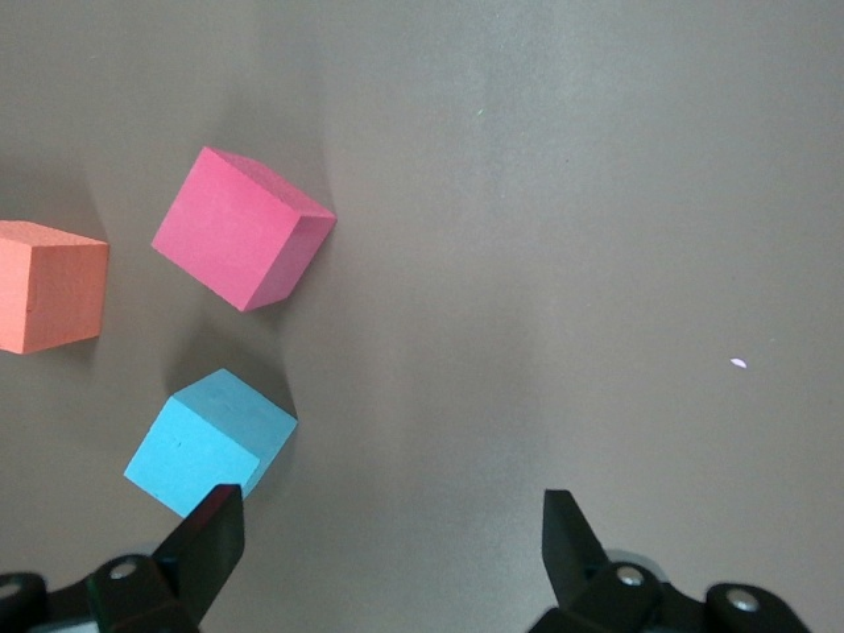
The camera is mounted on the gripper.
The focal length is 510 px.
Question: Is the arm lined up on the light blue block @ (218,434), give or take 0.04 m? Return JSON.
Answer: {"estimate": false}

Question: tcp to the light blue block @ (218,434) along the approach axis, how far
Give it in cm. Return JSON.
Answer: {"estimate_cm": 11.2}

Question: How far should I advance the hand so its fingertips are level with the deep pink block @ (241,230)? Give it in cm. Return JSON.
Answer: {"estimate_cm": 9.9}

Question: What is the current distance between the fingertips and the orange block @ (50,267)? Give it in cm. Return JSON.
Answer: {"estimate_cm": 25.2}

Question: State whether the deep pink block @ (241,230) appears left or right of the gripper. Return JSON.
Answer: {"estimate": "left"}

